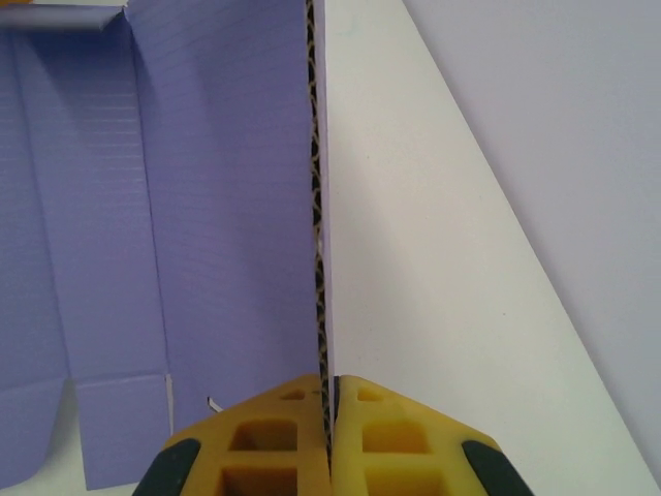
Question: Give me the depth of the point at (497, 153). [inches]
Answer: 19.3

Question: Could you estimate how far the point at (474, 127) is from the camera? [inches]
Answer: 20.0

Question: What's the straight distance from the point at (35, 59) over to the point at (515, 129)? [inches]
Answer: 18.2

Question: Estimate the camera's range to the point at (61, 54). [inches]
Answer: 5.8

